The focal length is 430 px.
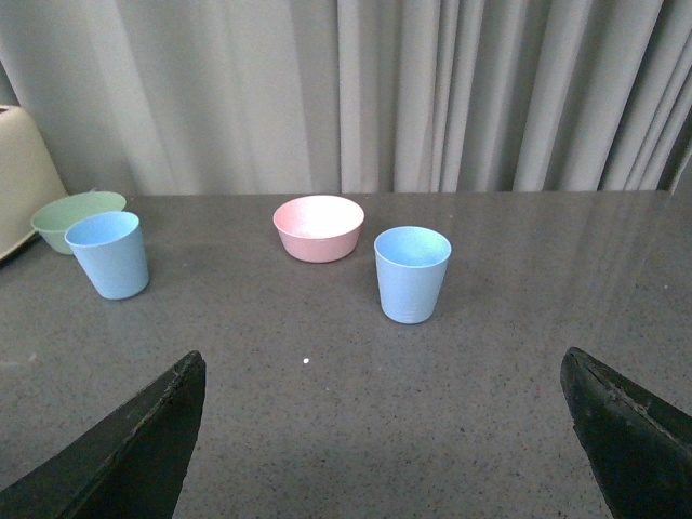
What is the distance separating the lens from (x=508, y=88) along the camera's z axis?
655mm

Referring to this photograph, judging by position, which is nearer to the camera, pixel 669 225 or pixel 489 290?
pixel 489 290

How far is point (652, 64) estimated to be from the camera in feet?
1.99

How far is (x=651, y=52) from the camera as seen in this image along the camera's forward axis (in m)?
0.60

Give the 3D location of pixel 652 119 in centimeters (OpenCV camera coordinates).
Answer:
(46.6, -22.1, 64.9)

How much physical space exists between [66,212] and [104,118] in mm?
171

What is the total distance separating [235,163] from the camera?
74.0 cm

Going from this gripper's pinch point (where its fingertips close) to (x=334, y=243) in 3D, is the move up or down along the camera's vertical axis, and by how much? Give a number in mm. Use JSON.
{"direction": "up", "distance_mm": 49}

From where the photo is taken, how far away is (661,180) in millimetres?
736

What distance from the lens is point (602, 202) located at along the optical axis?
0.71 metres

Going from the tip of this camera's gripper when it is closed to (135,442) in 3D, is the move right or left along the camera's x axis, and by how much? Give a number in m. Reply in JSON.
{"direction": "left", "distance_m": 0.043}

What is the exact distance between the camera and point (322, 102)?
0.67 m

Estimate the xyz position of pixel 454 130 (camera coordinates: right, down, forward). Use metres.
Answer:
(0.170, -0.211, 0.673)

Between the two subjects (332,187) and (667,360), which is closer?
(667,360)

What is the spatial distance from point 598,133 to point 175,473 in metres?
0.77

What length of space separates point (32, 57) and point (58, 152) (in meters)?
0.15

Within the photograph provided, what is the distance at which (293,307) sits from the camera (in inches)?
19.05

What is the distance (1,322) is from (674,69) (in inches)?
36.03

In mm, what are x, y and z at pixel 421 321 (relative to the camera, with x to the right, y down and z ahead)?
(80, 61, 461)

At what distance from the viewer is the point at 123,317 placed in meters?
0.47

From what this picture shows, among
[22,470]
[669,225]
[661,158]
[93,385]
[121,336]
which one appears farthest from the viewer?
[661,158]

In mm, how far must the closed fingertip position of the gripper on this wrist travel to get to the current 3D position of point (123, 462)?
55

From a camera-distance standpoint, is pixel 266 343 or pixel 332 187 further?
pixel 332 187

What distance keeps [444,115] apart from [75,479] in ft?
2.21

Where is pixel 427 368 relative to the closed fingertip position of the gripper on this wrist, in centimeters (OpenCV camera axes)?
(6.9, 7.5, 30.6)

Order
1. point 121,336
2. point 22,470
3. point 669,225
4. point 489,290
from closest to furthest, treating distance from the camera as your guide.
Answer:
point 22,470 < point 121,336 < point 489,290 < point 669,225

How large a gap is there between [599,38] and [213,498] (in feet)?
2.44
